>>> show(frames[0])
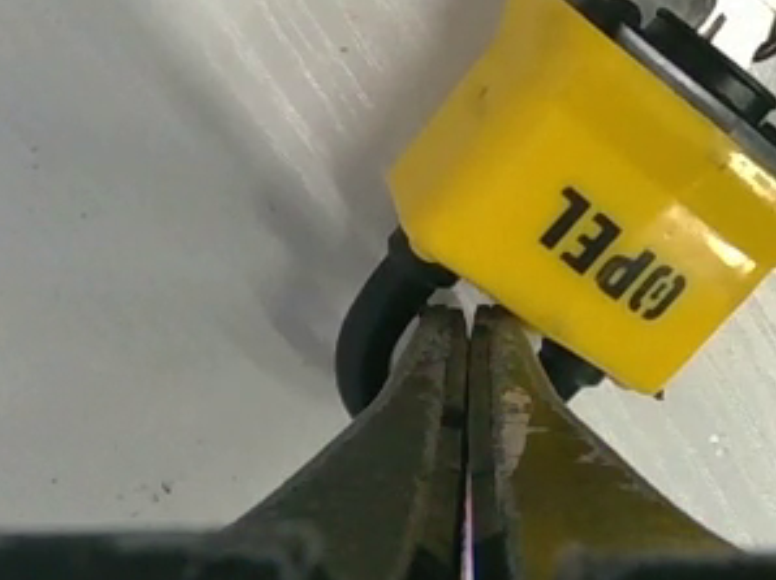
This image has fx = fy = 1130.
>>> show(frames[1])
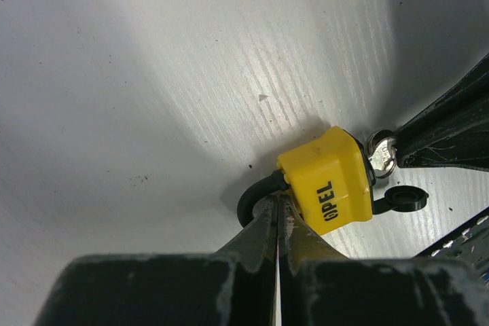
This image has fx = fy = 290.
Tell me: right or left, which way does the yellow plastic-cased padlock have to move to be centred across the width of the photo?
left
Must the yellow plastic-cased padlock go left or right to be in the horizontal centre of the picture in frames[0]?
left
